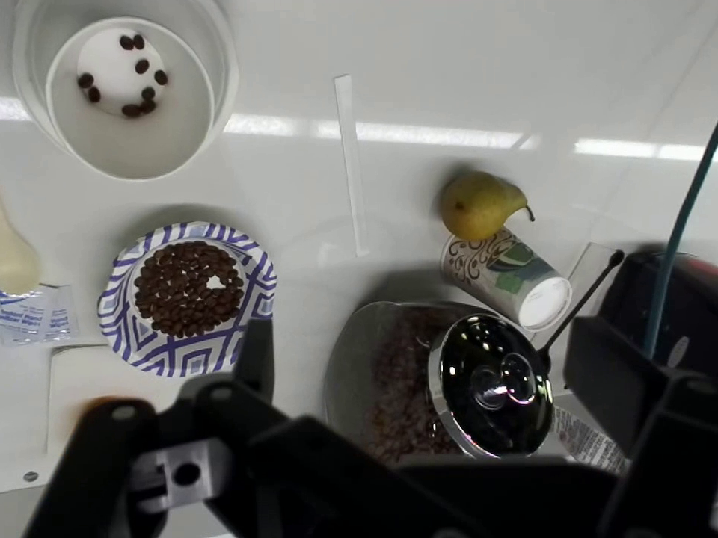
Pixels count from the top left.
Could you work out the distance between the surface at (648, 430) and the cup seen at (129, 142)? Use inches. 13.3 in
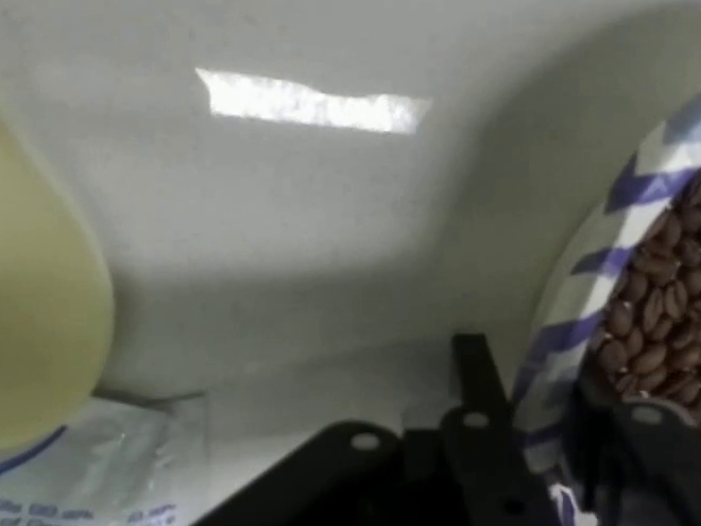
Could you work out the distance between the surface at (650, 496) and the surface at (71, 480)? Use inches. 3.8 in
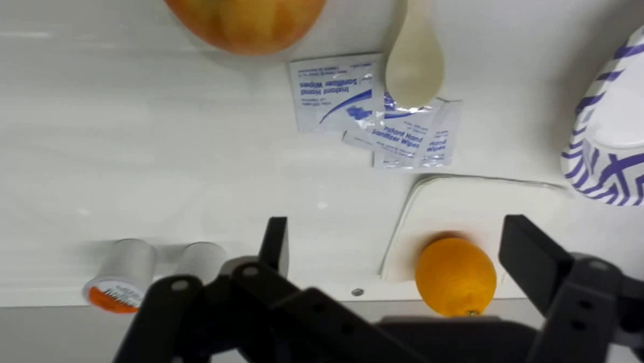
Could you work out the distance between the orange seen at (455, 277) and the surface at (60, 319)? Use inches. 14.3 in
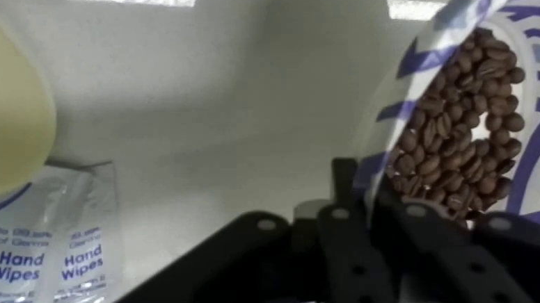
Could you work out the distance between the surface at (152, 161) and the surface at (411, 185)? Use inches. 3.7 in
